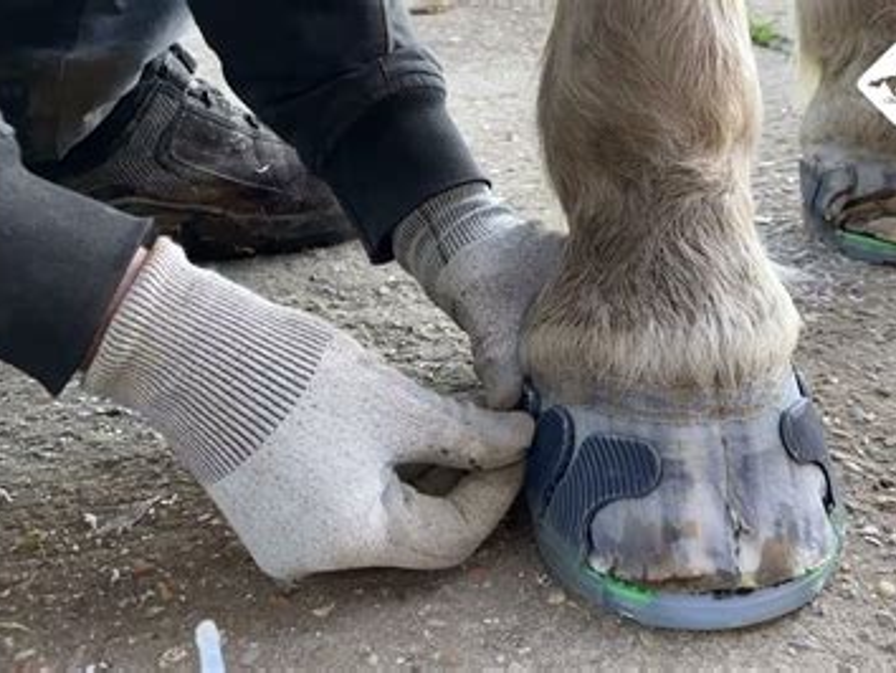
Operator: What's the actual width across the gray work glove at (304, 426)?
Robot: 0.09 meters
Operator: Before I go further, how long is the plastic shoe on hoof at (687, 507)?
Robot: 0.13 meters
Operator: camera to the work boot at (201, 170) distance pls
Robot: 1.24 meters
